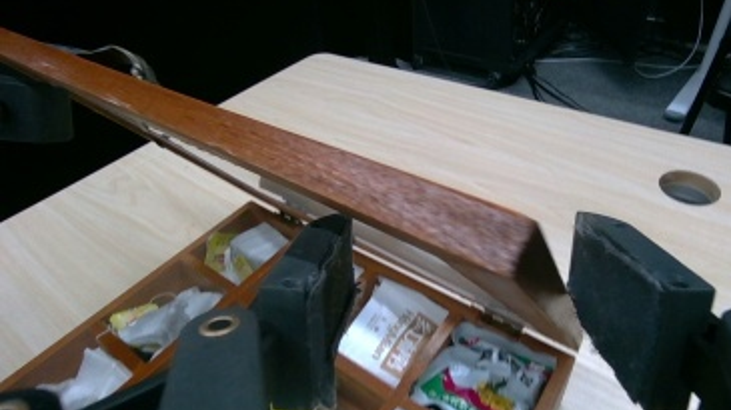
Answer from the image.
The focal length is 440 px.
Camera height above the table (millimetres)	264
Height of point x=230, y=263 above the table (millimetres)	32
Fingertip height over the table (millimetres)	182
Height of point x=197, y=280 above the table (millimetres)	44
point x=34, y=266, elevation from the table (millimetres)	0
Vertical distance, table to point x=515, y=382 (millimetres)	44
